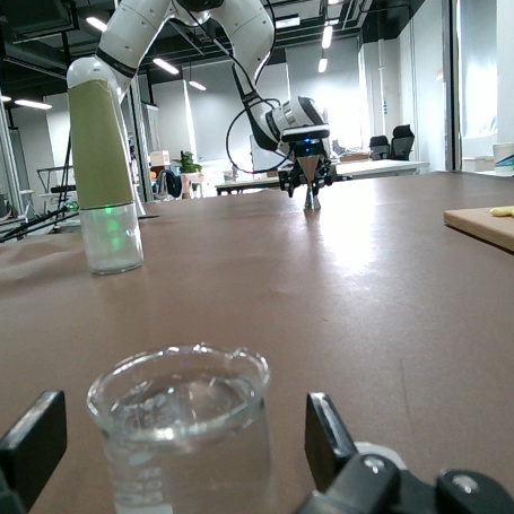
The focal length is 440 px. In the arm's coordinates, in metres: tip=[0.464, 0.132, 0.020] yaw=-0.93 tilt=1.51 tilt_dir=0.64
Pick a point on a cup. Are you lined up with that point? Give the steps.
Cup: at (179, 411)
Spot straight below the gripper: (193, 425)
Offset right in the image ~ -0.009 m
Offset up in the image ~ 0.022 m
Image right, in the arm's axes = (cos(yaw), sin(yaw)) = (cos(-0.93), sin(-0.93)) = (0.598, -0.802)
Image up, in the arm's axes = (-sin(yaw), cos(yaw)) = (0.802, 0.598)
Move = offset right * image right + offset up * image up = -0.009 * (0.598, -0.802) + 0.022 * (0.802, 0.598) = (0.012, 0.020) m
Goal = tip + move = (0.464, 0.132) + (0.012, 0.020) = (0.476, 0.152) m
Distance to move = sqrt(0.012**2 + 0.020**2) = 0.023 m
Lined up (within 0.02 m)? 0.023 >= 0.02, so no
